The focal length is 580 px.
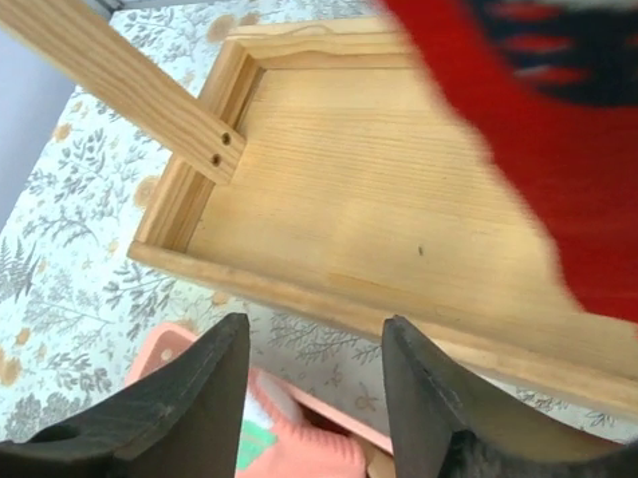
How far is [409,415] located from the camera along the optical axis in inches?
4.15

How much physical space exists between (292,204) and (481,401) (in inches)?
15.94

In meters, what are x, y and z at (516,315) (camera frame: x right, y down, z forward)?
(0.122, 0.047, 0.355)

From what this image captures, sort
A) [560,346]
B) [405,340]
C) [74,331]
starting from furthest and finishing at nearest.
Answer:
1. [74,331]
2. [560,346]
3. [405,340]

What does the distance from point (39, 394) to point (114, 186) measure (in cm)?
23.0

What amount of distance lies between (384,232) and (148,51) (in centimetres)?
44.3

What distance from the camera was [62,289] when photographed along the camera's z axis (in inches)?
24.32

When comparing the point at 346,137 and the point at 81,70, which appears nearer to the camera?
the point at 81,70

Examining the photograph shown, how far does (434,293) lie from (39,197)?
0.542m

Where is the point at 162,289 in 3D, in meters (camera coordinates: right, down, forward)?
(-0.145, 0.047, 0.535)

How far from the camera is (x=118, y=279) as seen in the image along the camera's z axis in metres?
0.575

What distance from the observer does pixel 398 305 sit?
15.71 inches

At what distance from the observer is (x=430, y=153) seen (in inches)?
17.10

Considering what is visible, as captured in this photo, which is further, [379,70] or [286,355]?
[379,70]

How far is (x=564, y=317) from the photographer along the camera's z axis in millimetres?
341

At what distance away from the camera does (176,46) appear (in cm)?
68.4

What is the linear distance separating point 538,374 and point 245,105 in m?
0.379

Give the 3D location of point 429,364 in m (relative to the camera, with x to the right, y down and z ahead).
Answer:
(0.020, 0.023, 0.104)

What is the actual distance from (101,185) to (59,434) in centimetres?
62.4

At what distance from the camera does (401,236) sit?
0.420 meters

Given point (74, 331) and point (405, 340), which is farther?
point (74, 331)

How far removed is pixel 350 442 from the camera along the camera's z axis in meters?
0.314

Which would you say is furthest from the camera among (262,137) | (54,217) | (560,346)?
(54,217)
